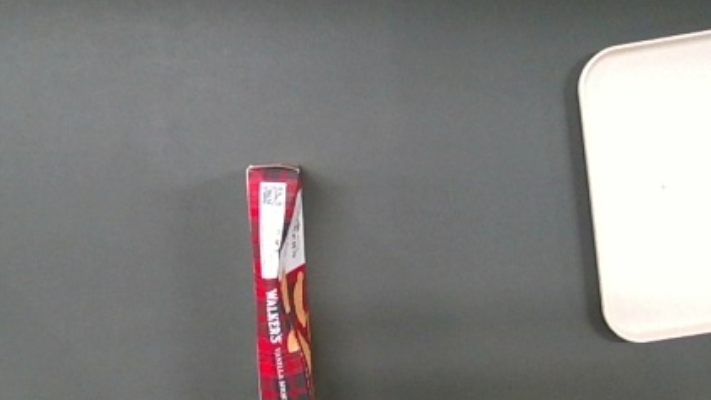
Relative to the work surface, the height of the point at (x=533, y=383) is 0.0 cm.
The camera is 60.1 cm above the work surface.
